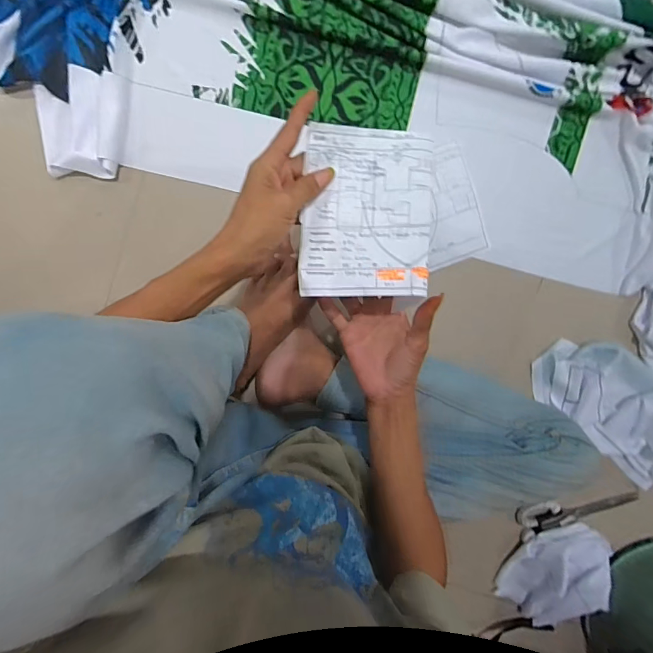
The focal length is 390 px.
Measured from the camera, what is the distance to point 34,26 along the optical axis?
1.637 ft

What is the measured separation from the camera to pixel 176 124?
21.40 inches

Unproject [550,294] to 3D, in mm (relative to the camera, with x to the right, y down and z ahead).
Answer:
(335, -48, 588)

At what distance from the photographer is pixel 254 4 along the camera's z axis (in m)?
0.522

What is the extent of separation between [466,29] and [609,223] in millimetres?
341

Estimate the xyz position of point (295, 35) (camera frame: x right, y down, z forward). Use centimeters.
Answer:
(-4.1, -39.5, 53.4)

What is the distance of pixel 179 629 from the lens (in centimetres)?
20.8

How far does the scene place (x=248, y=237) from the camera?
0.331 meters

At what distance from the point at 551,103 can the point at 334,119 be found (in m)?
0.300

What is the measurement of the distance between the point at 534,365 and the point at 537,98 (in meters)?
0.383

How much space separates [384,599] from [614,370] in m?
0.479

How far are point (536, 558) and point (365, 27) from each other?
33.59 inches

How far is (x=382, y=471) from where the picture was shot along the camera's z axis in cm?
44.5

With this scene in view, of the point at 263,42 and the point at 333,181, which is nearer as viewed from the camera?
the point at 333,181

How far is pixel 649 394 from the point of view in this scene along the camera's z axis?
1.987ft

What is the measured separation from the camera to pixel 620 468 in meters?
0.668

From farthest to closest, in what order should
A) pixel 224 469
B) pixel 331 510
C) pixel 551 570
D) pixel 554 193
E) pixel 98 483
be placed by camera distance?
pixel 551 570 > pixel 554 193 > pixel 331 510 > pixel 224 469 > pixel 98 483

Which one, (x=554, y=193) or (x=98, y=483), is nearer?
(x=98, y=483)

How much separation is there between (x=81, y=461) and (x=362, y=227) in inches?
11.69

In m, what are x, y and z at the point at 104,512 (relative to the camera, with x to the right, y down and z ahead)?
(-0.073, 0.061, 0.130)

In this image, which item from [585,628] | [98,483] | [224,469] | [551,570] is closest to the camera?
[98,483]

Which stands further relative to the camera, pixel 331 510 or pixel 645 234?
pixel 645 234

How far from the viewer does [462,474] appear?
528 millimetres
